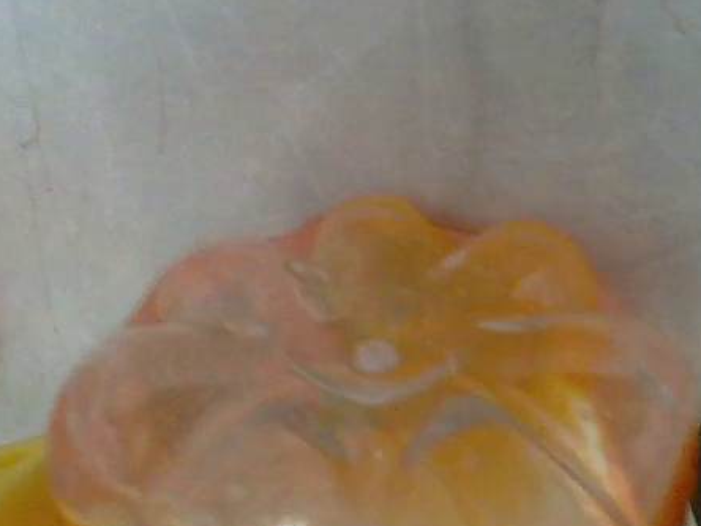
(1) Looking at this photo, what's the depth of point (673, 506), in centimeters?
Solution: 8.7 cm
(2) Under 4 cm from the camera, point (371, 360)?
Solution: No
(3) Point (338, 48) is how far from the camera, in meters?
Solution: 0.083 m
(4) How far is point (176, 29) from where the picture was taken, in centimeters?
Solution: 9.2 cm
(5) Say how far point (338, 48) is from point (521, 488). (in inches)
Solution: 2.4 in
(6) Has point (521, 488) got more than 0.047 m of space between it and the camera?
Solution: Yes
